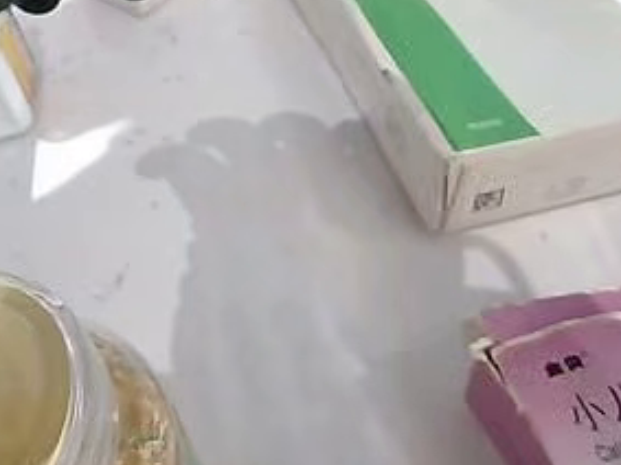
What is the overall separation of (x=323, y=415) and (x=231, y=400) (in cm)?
2.3

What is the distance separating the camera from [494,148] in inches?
7.68

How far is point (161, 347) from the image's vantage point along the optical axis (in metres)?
0.184

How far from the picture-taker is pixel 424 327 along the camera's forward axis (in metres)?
0.191

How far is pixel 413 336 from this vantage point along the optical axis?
18.9 cm

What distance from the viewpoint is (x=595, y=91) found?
0.681ft

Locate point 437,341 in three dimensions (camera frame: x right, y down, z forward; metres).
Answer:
(0.031, 0.027, 0.189)

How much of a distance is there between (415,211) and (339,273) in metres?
0.032

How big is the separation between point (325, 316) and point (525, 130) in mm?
75

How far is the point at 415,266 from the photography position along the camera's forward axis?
202 millimetres

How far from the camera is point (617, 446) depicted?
152mm

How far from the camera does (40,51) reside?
251 mm

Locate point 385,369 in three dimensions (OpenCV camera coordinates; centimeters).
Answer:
(1.7, 3.4, 18.3)

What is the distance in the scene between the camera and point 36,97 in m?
0.237

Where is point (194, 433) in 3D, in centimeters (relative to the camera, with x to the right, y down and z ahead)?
(-2.9, 4.9, 17.1)
